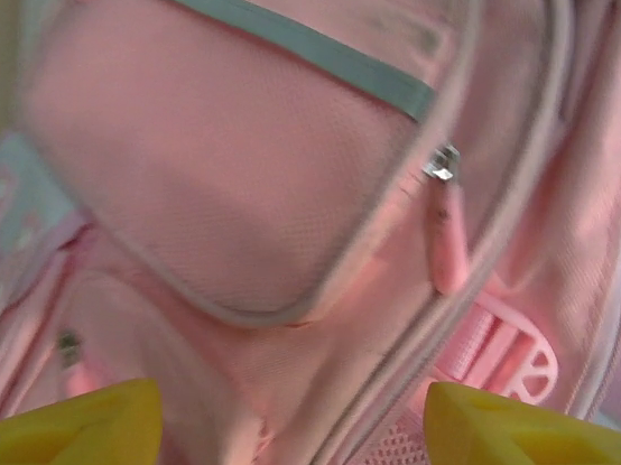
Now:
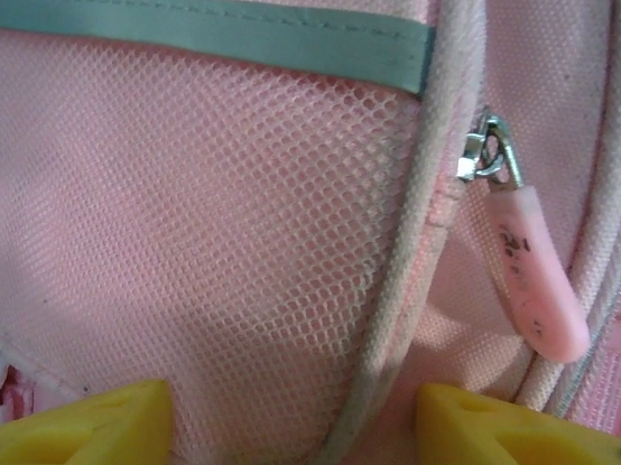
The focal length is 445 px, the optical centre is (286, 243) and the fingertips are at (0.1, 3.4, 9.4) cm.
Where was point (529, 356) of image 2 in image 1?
[432, 293]
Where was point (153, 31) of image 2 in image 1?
[288, 43]
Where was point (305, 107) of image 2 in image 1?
[352, 108]
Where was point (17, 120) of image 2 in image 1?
[169, 59]
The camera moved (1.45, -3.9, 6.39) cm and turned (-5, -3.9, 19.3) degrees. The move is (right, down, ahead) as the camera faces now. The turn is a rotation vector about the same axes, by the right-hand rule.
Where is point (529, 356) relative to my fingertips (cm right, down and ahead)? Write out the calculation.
In image 1: (432, 293)
Lens distortion: small
Corrected for the turn = (432, 293) rotated by (5, 3.9, -19.3) degrees = (468, 198)
Parallax in y = 198 - 356 = -158 px
Pixels from centre = 198 - 243 = -45 px
Depth = (focal length * move down - pixels from centre * move ahead) / parallax = (445 * (-3.9) - (-45) * 6.39) / (-158) = (-1735.5 - (-287.55)) / (-158) = -1447.95 / (-158) = 9.2 cm
Right of the camera = (x - centre x) * depth / focal length = (529 - 286) * 9.2 / 445 = 5.0 cm
Down from the camera = (y - centre y) * depth / focal length = (356 - 243) * 9.2 / 445 = 2.3 cm
Offset = (right, down, depth) - fingertips = (5.0, 2.3, 9.2) - (0.1, 3.4, 9.4) = (4.9, -1.1, -0.2) cm
Would the fingertips close on that exact spot? maybe
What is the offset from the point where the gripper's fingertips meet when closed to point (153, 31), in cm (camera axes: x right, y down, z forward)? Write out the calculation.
In image 1: (288, 43)
Lens distortion: small
Corrected for the turn = (288, 43) rotated by (5, 3.9, -19.3) degrees = (243, 2)
Parallax in x = 243 - 153 = 90 px
Pixels from centre = 243 - 286 = -43 px
Depth = (focal length * move right - pixels from centre * move ahead) / parallax = (445 * 1.45 - (-43) * 6.39) / 90 = (645.25 - (-274.77)) / 90 = 920.02 / 90 = 10.2 cm
Right of the camera = (x - centre x) * depth / focal length = (153 - 286) * 10.2 / 445 = -3.0 cm
Down from the camera = (y - centre y) * depth / focal length = (31 - 243) * 10.2 / 445 = -4.9 cm
Offset = (right, down, depth) - fingertips = (-3.0, -4.9, 10.2) - (0.1, 3.4, 9.4) = (-3.1, -8.3, 0.8) cm
Would the fingertips close on that exact spot? no
